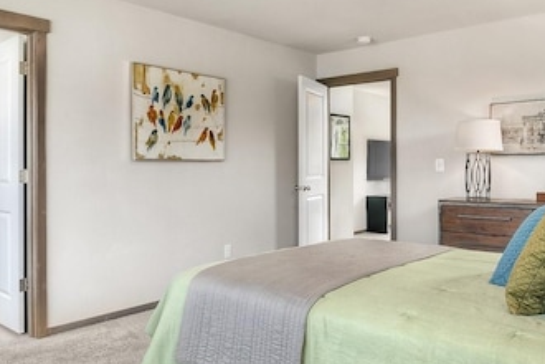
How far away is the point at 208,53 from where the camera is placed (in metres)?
4.41

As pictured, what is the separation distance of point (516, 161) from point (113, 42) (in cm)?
345

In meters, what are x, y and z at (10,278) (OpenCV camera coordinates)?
(-1.86, 0.68, 3.42)

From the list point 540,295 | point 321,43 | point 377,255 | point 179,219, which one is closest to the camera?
point 540,295

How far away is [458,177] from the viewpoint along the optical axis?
4653 mm

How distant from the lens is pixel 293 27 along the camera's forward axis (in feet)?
14.7

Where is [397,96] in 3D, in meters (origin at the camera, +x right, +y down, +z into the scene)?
(1.21, -0.84, 4.98)

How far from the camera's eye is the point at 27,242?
3.30 meters

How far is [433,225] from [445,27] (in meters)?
1.81

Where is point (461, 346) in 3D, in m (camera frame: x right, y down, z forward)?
(0.54, 0.47, 1.50)

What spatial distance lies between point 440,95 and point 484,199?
1054 mm

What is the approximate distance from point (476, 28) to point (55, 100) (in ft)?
11.8

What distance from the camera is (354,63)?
17.5 feet

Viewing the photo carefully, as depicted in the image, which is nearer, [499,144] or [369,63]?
[499,144]

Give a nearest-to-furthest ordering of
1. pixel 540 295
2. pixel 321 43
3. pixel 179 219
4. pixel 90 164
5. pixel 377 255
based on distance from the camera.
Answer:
pixel 540 295 < pixel 377 255 < pixel 90 164 < pixel 179 219 < pixel 321 43

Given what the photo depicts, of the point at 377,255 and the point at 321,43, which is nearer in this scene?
the point at 377,255

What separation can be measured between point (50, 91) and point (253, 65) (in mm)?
2121

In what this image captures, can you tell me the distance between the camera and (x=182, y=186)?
166 inches

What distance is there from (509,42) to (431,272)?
288 centimetres

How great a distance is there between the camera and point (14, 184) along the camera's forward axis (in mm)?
3383

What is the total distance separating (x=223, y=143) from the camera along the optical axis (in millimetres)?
4545

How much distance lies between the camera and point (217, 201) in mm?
4535

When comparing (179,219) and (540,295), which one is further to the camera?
(179,219)
